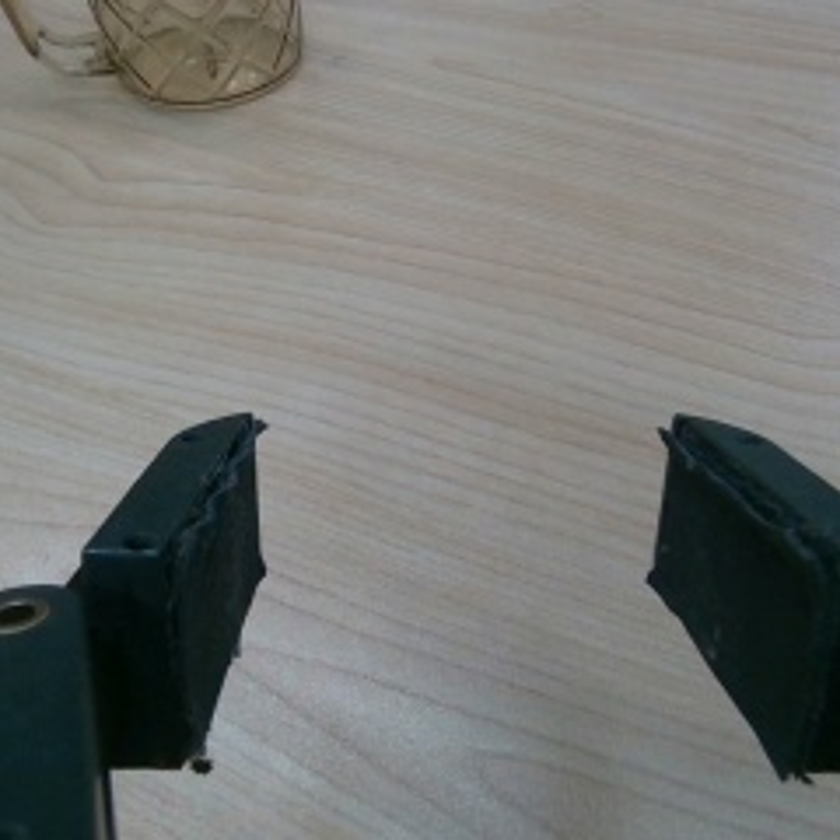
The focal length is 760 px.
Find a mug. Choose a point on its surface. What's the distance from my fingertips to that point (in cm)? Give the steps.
Where the fingertips would meet: at (454, 463), depth: about 11.2 cm
Mug: at (197, 54), depth: about 25.9 cm
Ahead = object depth - fingertip depth = 25.9 - 11.2 = 14.7 cm
Right of the fingertips: about -7.6 cm
Down from the fingertips: about -13.1 cm
Straight-line distance = sqrt(ahead^2 + right^2 + down^2) = sqrt(14.7^2 + (-7.6)^2 + (-13.1)^2) = 21.1 cm
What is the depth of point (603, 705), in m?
0.137
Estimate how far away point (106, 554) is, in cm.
6.7
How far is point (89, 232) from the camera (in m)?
0.228
